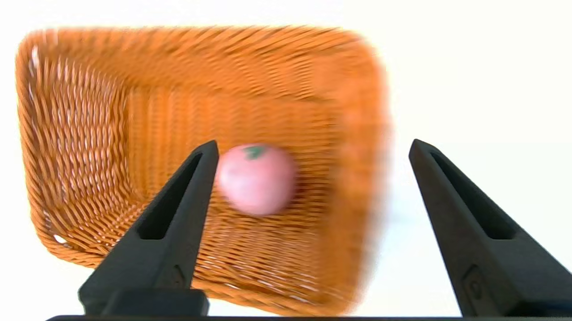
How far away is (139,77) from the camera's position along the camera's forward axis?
0.955 feet

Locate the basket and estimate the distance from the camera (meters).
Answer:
(90, 147), 0.288 meters

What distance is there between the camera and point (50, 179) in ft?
0.859

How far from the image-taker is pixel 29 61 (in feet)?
0.798

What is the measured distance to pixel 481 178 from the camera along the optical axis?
24.3 centimetres

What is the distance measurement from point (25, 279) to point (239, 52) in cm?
46.9

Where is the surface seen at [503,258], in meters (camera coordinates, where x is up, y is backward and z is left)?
(-0.025, -0.074, -0.056)

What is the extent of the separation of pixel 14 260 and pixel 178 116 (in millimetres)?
355

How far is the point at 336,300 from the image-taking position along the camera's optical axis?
20.6 centimetres

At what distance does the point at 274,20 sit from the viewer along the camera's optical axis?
0.909 ft

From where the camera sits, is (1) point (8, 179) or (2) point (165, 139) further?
(1) point (8, 179)

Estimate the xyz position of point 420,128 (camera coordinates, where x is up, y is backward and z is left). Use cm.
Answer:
(3.0, -25.2, -11.7)

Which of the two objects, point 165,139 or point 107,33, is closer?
point 107,33

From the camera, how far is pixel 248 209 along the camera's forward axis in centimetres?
24.2

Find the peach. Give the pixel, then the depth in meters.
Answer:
(256, 179), 0.233 meters

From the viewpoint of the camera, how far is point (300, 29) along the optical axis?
192 mm

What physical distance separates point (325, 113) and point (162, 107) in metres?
0.176

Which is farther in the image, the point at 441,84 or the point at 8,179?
the point at 8,179

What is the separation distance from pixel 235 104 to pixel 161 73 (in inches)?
2.96
